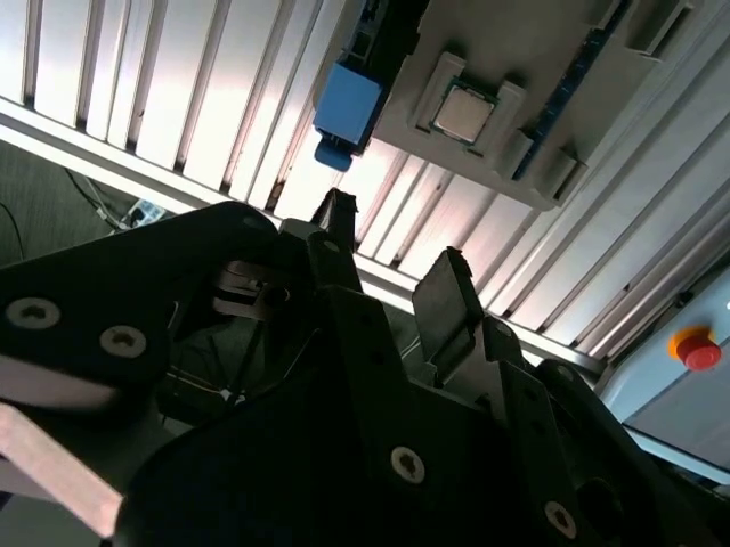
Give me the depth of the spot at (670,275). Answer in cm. Approx. 39.8 cm
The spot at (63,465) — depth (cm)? Approx. 6.0 cm
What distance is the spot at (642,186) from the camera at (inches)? Approx. 14.1 in
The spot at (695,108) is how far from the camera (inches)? Approx. 12.8 in
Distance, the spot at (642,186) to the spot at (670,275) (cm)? Approx. 9.6 cm
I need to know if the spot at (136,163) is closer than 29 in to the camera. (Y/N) Y
